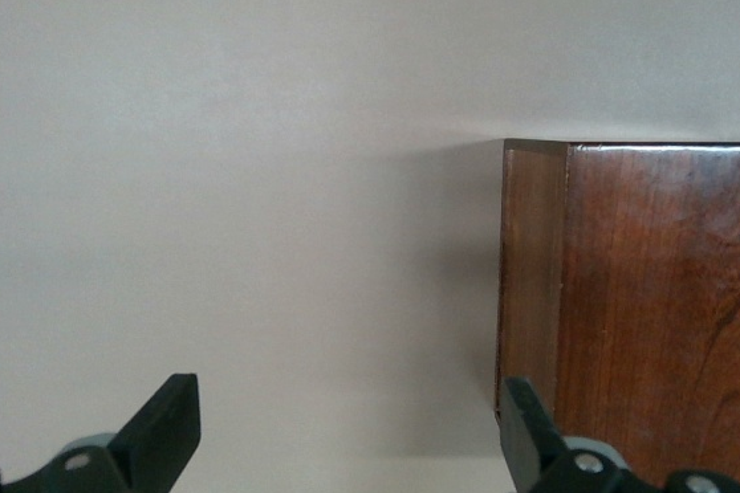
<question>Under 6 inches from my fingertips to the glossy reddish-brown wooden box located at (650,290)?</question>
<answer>No.</answer>
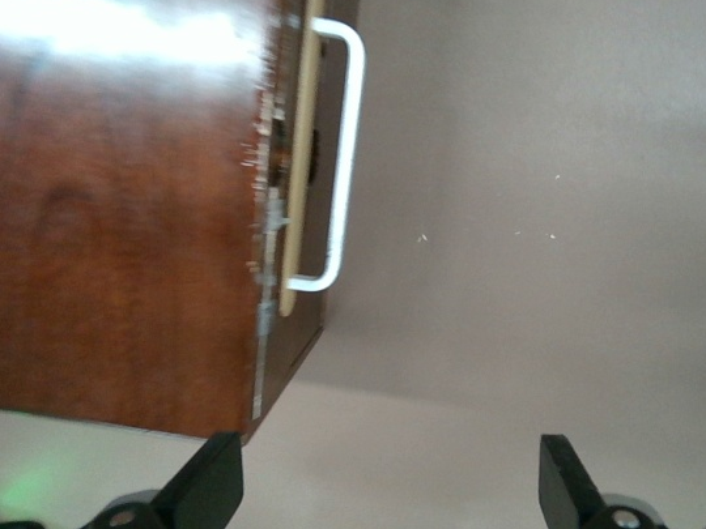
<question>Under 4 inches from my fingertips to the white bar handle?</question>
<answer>No.</answer>
